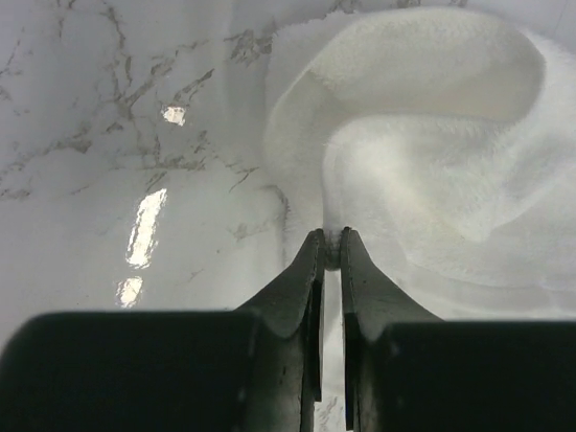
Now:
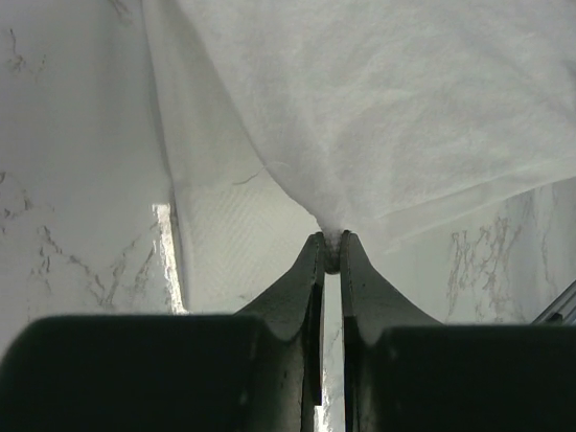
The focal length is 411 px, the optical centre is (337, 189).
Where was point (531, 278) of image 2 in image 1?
hidden
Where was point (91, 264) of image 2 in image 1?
[131, 36]
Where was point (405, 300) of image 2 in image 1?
on the gripper
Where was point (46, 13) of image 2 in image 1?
out of view
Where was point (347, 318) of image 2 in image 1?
on the gripper
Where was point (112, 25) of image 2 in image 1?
out of view
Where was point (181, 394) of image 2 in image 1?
on the gripper
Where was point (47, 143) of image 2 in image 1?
out of view
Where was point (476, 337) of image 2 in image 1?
on the gripper
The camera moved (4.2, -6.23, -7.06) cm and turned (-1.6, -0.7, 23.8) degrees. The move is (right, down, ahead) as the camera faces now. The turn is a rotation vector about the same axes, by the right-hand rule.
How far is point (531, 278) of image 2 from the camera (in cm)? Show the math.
In image 1: hidden, so can't triangulate
Depth by eye: about 60.8 cm
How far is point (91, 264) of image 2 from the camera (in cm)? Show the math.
In image 1: (131, 36)
Lens distortion: small
With the camera's turn undone = (131, 36) rotated by (1.6, 0.7, -23.8) degrees = (89, 120)
Shift in y = 120 - 264 = -144 px
Pixels from centre = 120 - 189 = -69 px
Depth = (focal length * move down - pixels from centre * move ahead) / shift = (411 * (-6.23) - (-69) * (-7.06)) / (-144) = (-2560.53 - 487.14) / (-144) = -3047.67 / (-144) = 21.2 cm
